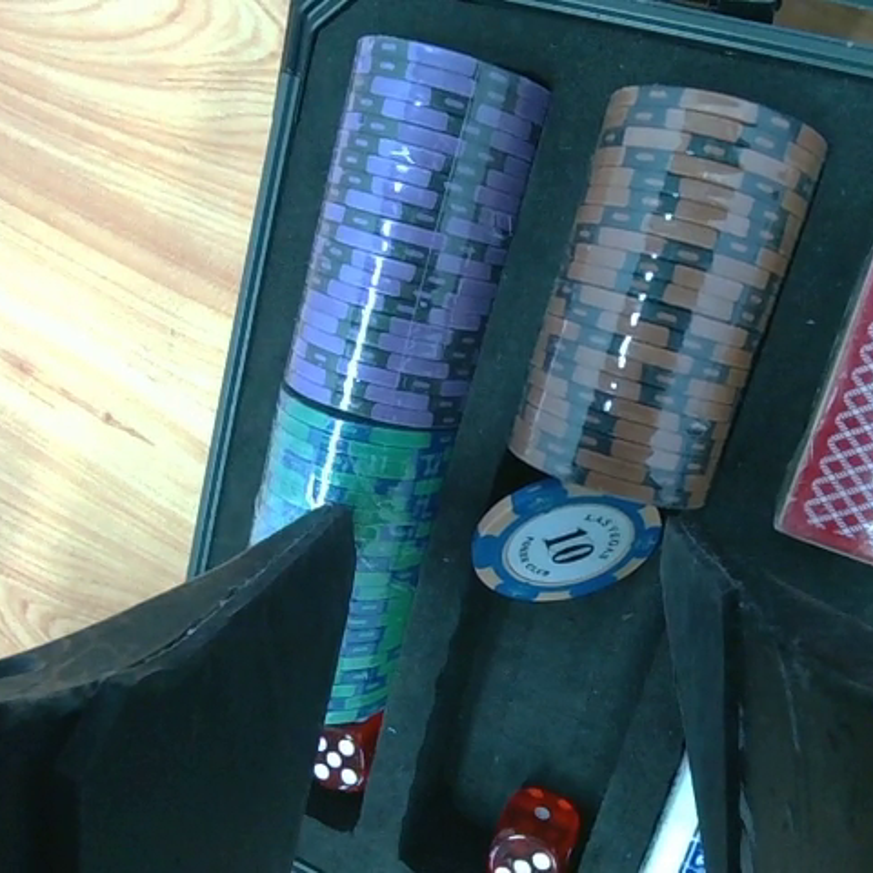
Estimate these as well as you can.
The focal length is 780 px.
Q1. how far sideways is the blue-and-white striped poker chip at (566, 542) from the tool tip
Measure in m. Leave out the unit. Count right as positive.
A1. 0.012

